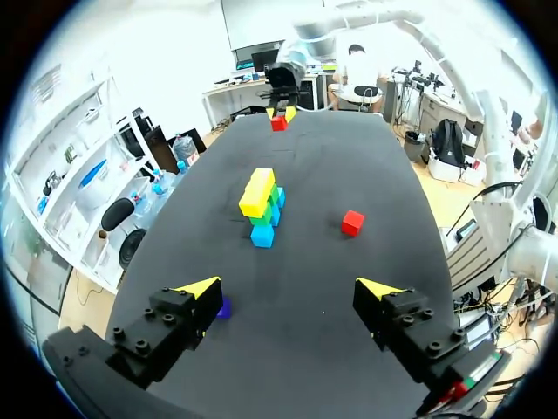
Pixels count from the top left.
Q1. The spot at pixel (205,111) or the spot at pixel (249,79), which one's closer?
A1. Comparing how far the spot at pixel (249,79) and the spot at pixel (205,111) are from the camera, the nearer is the spot at pixel (249,79).

Q2. The spot at pixel (326,69) or the spot at pixel (232,330), which one's closer?
A2. Comparing how far the spot at pixel (232,330) and the spot at pixel (326,69) are from the camera, the nearer is the spot at pixel (232,330).

Q3. The spot at pixel (203,195) or the spot at pixel (232,83), which one's closer?
A3. Comparing how far the spot at pixel (232,83) and the spot at pixel (203,195) are from the camera, the nearer is the spot at pixel (203,195).

Q4. how about the spot at pixel (167,334), is it farther than 0.02 metres from the camera
A4. Yes

